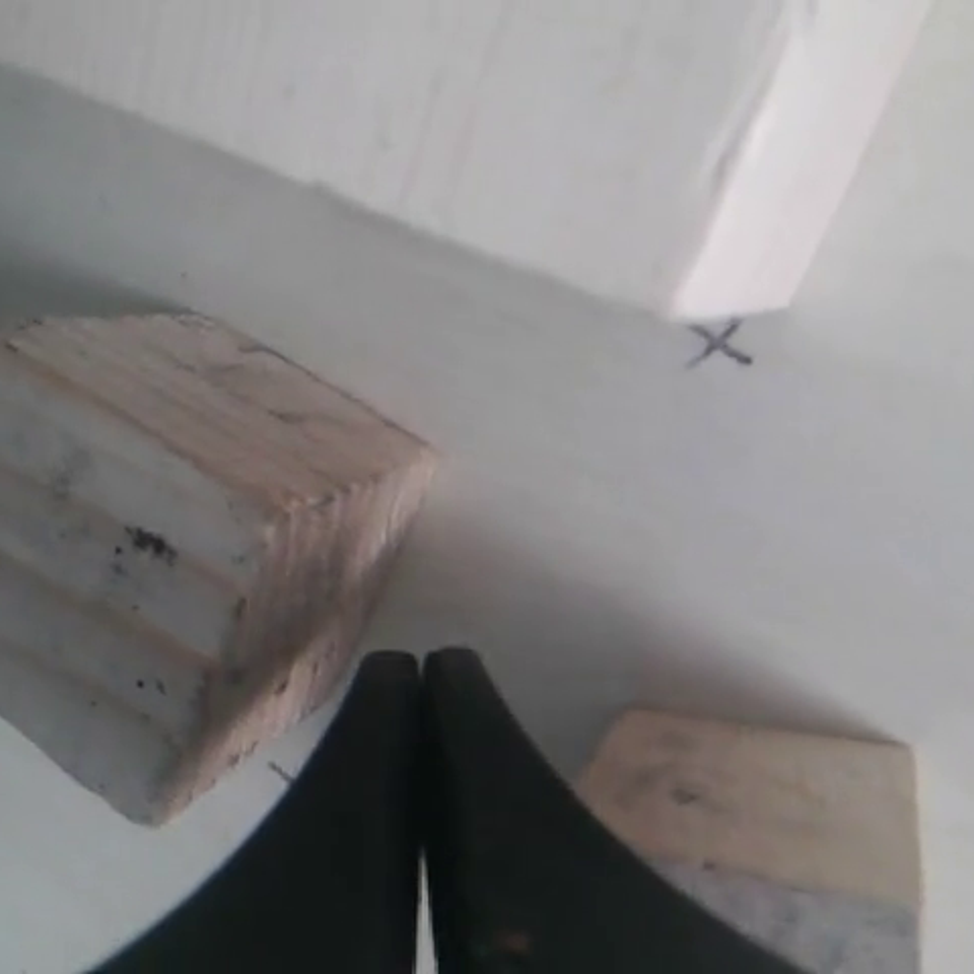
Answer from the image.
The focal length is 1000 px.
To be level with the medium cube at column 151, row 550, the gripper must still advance 12 millimeters.
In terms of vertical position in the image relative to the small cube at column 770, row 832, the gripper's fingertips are further up.
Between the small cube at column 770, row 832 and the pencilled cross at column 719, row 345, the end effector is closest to the small cube.
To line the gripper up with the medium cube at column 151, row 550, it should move 33 millimeters to the left and 18 millimeters up.
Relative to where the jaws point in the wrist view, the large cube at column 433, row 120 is 71 millimeters up.
